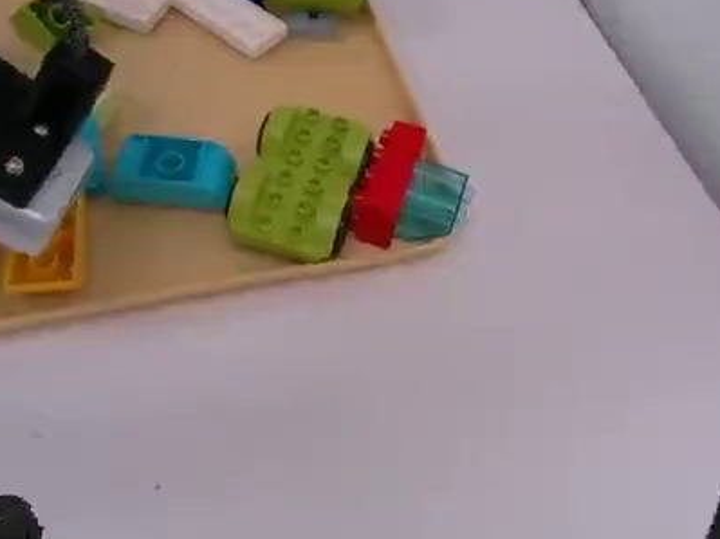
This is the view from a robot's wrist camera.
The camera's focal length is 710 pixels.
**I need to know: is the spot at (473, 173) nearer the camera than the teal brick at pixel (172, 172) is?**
Nope

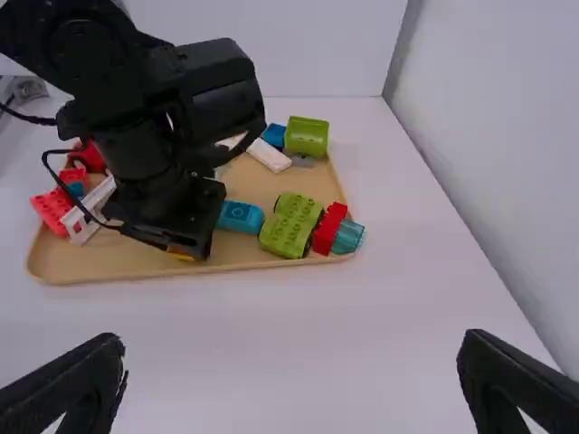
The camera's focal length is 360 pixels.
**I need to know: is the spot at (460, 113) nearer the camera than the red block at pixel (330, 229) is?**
Nope

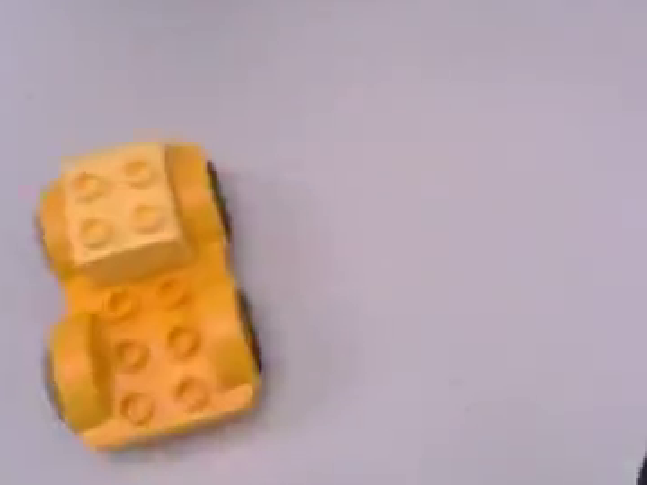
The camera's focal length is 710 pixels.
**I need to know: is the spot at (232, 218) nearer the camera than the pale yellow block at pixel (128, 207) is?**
Nope

